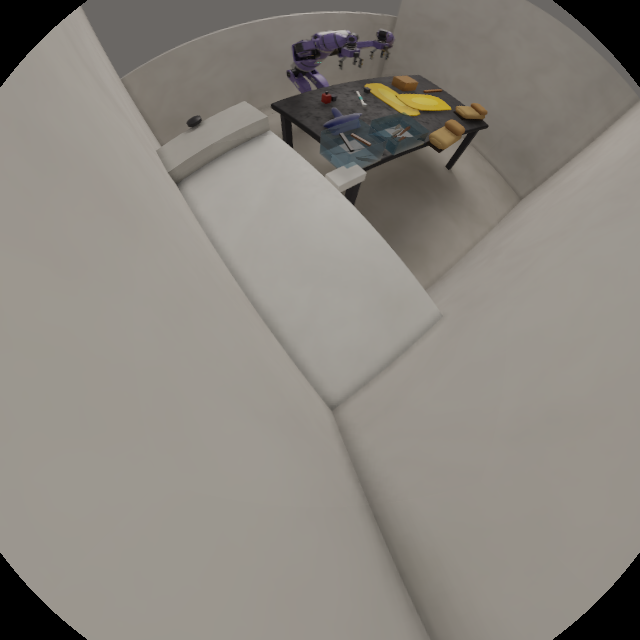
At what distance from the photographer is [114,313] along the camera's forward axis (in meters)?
0.066

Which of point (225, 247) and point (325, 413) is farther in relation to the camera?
point (225, 247)

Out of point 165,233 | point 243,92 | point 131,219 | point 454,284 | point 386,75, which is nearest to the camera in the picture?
point 131,219

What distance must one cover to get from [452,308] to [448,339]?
0.257m

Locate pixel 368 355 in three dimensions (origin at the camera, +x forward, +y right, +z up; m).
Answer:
(0.673, 0.140, -0.102)

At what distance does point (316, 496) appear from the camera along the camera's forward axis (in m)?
0.119

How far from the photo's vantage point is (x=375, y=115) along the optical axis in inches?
44.91

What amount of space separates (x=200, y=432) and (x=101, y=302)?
0.061 meters

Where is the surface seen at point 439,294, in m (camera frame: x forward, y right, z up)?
(1.112, 0.612, 0.131)

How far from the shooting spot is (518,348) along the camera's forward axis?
9.52 inches

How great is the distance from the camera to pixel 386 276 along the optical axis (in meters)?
0.709

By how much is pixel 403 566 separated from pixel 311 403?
318 mm

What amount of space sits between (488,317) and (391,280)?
0.347 metres

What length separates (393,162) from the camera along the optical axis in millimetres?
1946

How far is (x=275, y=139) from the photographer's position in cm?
77.8

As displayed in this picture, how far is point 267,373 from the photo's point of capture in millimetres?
259

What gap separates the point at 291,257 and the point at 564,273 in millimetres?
692

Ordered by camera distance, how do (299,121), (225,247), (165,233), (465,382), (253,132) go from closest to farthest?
1. (165,233)
2. (465,382)
3. (225,247)
4. (253,132)
5. (299,121)

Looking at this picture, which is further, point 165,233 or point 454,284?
point 454,284

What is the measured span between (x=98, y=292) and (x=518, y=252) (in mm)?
930

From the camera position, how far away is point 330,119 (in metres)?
1.112

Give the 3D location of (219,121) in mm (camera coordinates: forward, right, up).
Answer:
(700, -427, 844)
